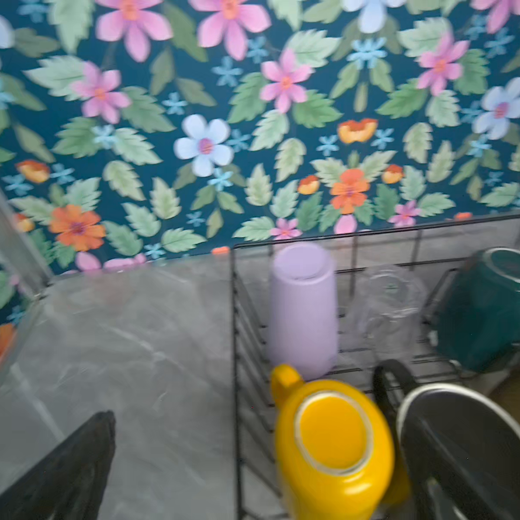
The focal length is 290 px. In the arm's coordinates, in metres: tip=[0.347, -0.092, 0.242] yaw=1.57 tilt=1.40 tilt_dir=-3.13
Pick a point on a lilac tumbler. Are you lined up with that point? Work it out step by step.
Lilac tumbler: at (302, 343)
Where the gripper would land if lowered straight down: below the image
Gap right in the image ≈ 0.040 m
Gap up in the image ≈ 0.149 m
Image right, in the arm's axes = (cos(yaw), sin(yaw)) = (cos(1.57), sin(1.57)) = (0.001, 1.000)
Image up, in the arm's axes = (-sin(yaw), cos(yaw)) = (-1.000, 0.001)
Move = gap right × image right + gap up × image up = 0.040 × (0.001, 1.000) + 0.149 × (-1.000, 0.001) = (-0.149, 0.040) m
Target = tip + move = (0.347, -0.092) + (-0.149, 0.040) = (0.198, -0.052) m
Length of the move = √((-0.149)² + 0.040²) = 0.154 m
Lined up (within 0.02 m)? 0.154 ≥ 0.02, so no
